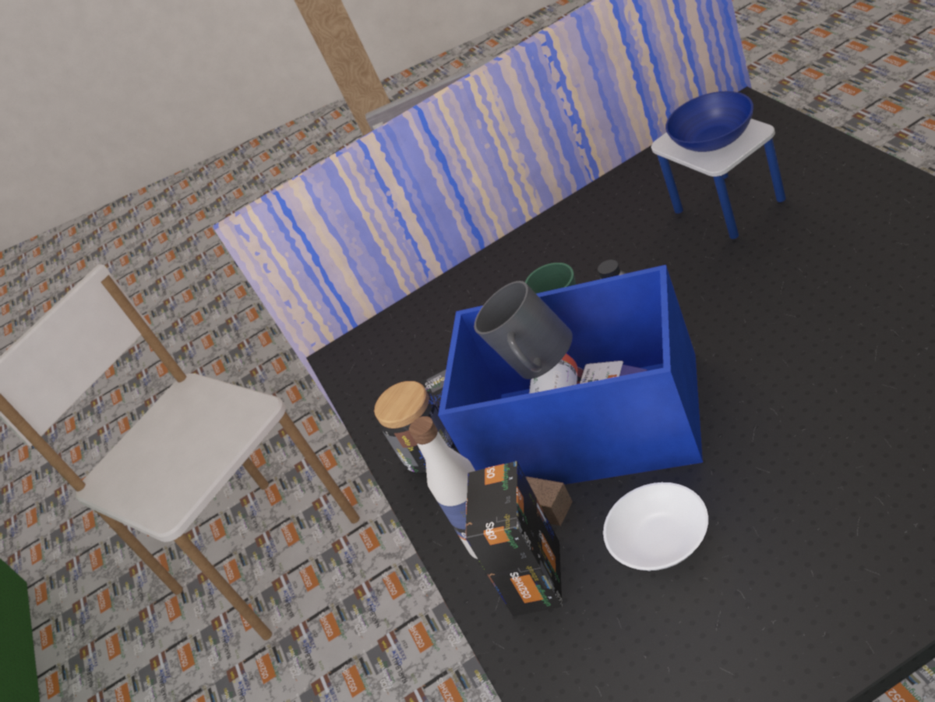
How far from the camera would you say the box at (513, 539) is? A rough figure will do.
1.2m
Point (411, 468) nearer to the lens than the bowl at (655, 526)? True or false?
False
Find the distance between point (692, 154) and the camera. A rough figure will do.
1.6m
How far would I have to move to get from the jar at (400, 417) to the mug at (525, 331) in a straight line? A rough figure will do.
0.2m
